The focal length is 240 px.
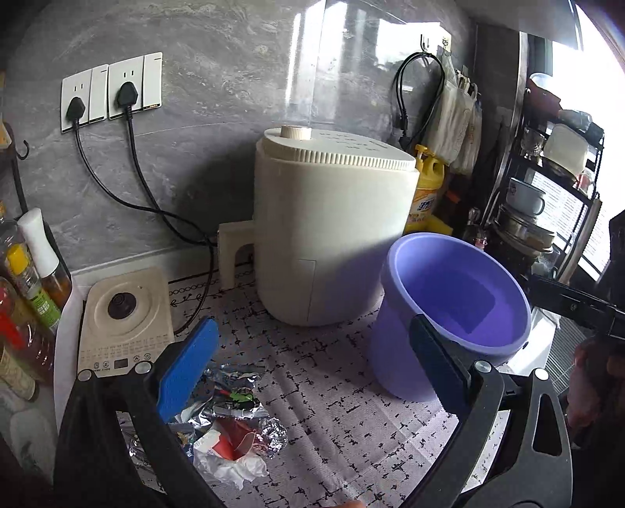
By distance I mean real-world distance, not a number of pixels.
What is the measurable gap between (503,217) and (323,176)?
2.111 ft

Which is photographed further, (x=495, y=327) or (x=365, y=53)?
(x=365, y=53)

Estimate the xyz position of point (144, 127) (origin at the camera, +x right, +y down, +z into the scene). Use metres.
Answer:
(-0.251, -0.185, 0.260)

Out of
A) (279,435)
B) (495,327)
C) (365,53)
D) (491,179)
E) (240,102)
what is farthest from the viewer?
(491,179)

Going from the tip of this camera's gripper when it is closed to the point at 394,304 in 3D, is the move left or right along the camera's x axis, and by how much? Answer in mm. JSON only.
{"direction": "right", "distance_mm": 76}

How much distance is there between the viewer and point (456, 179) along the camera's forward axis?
0.650 metres

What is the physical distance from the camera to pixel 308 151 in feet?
0.702

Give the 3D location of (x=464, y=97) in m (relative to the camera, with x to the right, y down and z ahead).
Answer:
(0.404, -0.406, 0.444)

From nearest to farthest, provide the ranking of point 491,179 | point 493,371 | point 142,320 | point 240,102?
point 493,371 → point 142,320 → point 240,102 → point 491,179

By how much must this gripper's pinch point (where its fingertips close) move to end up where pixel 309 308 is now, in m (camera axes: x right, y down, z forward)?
(-0.002, 0.043, 0.189)

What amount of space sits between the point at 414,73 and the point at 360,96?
19.0 centimetres

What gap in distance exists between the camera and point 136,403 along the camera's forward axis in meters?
0.047

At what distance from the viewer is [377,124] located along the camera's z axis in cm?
47.4

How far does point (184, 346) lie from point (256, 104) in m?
0.379

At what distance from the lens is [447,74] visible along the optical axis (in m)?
0.428

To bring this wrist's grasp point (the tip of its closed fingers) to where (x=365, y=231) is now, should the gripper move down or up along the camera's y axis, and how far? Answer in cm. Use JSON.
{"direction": "up", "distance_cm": 5.7}

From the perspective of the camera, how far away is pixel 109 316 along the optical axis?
0.269 meters

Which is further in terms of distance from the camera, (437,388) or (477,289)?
(477,289)

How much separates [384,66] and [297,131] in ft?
1.114

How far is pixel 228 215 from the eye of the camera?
0.425 m

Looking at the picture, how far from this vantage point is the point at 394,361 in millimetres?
239

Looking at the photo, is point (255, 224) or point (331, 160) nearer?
point (331, 160)

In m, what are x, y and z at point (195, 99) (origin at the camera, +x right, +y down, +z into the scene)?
(-0.176, -0.229, 0.281)

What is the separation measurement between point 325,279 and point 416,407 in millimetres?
222

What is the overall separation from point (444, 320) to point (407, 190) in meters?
0.222

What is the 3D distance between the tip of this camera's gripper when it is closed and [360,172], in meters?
0.152

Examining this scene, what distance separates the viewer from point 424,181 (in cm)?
54.1
